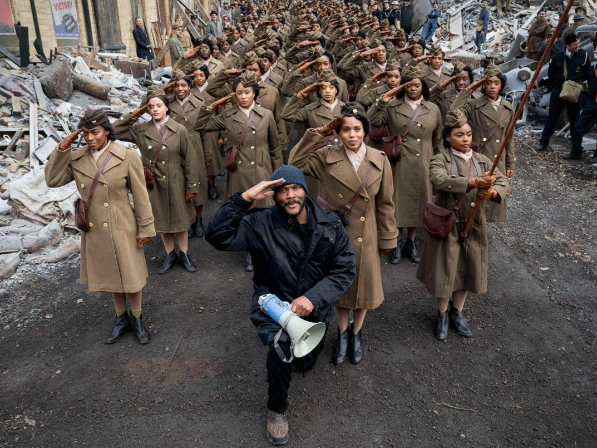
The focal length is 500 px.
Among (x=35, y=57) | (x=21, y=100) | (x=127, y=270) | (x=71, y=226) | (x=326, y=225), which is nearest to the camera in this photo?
(x=326, y=225)

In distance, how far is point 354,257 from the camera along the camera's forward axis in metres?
3.47

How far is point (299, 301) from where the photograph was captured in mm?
3184

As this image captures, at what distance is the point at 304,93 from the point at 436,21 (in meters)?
19.0

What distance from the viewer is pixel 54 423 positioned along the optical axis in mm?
3859

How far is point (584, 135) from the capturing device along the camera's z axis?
34.7 ft

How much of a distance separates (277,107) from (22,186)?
3885 millimetres

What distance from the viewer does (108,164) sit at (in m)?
4.27

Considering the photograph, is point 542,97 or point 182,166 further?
point 542,97

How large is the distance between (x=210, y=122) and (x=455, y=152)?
3.13m

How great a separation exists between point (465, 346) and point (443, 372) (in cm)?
48

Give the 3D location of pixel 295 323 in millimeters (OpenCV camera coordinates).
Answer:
(-19, 588, 2980)

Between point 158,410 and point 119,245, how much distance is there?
4.69ft

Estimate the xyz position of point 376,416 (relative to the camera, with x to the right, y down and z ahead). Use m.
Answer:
(0.61, 1.49, 3.86)

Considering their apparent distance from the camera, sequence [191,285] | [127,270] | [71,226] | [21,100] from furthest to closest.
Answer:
[21,100] → [71,226] → [191,285] → [127,270]

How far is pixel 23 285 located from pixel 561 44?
36.8ft

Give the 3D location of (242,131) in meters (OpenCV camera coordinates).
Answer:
(-0.67, -1.11, 6.05)

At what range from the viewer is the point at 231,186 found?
6.27 metres

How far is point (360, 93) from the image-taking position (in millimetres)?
7433

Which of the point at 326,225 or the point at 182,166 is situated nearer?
the point at 326,225

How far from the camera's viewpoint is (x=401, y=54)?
10970mm

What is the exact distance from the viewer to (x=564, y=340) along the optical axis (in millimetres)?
4724

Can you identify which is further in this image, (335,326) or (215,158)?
(215,158)
